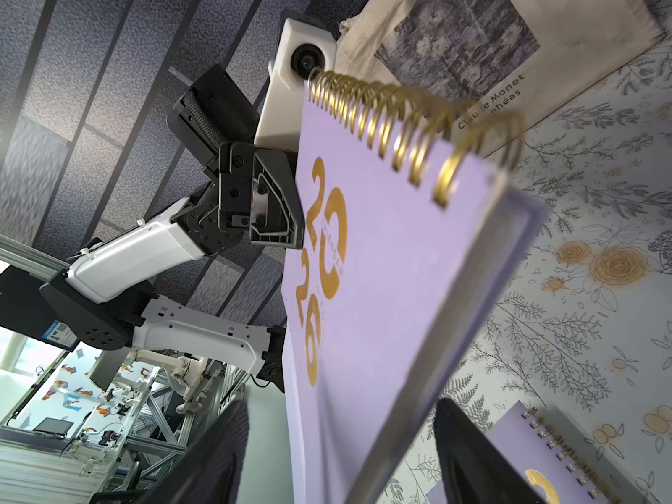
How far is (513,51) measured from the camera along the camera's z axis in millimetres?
400

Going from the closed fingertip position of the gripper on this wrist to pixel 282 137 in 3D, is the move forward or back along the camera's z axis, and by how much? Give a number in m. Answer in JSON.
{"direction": "forward", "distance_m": 0.110}

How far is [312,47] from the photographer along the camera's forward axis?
0.18m

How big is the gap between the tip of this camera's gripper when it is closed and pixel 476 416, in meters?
0.29

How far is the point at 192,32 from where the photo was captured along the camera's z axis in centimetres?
54.4

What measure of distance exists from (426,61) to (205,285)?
2.274 ft

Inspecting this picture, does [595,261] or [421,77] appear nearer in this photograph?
[595,261]

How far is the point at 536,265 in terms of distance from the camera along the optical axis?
1.092ft

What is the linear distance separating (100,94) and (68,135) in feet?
0.34

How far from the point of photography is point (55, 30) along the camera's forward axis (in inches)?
19.79

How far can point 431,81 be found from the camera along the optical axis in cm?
44.8

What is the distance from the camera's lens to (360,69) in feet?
1.51

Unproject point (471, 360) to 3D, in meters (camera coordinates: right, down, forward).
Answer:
(0.165, 0.124, 0.342)

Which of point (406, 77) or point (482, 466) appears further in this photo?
point (406, 77)

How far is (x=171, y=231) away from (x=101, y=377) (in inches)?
33.83

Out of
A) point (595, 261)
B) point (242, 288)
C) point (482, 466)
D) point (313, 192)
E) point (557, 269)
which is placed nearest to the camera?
point (482, 466)

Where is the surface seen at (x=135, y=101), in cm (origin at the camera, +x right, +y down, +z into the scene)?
(-40.1, -28.2, 56.8)

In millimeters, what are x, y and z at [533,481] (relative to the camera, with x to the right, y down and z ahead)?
(155, 168, 218)

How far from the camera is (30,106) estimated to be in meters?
0.54

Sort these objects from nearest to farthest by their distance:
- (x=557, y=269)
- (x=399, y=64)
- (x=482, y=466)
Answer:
(x=482, y=466), (x=557, y=269), (x=399, y=64)

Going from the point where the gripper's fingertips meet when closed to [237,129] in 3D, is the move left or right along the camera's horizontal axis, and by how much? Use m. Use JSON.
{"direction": "left", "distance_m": 0.090}

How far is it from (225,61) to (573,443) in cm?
74.5

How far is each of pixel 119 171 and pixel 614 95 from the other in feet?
2.83

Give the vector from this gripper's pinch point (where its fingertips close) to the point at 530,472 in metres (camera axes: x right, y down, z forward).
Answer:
(0.152, 0.111, 0.125)

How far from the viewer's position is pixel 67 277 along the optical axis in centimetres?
35.1

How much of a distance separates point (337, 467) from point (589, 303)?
12.41 inches
